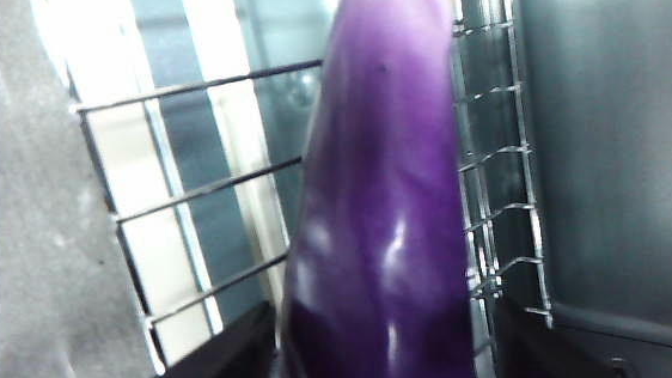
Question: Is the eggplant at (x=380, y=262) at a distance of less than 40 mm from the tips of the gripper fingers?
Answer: yes

